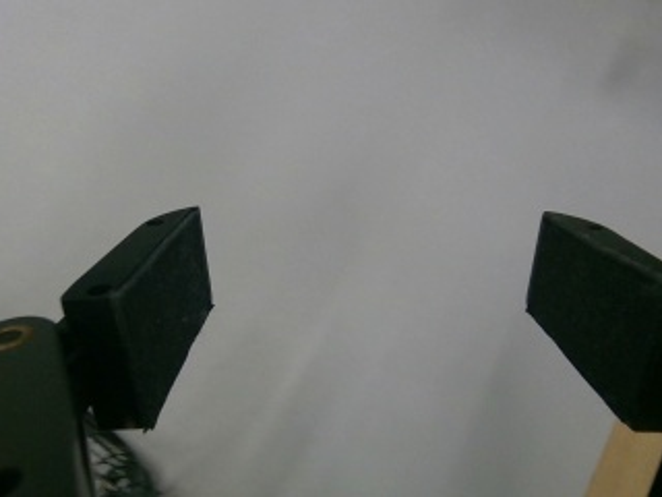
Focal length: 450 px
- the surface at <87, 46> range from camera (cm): 23.4
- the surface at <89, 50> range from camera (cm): 23.3
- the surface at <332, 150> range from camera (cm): 21.4
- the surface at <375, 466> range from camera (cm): 17.6
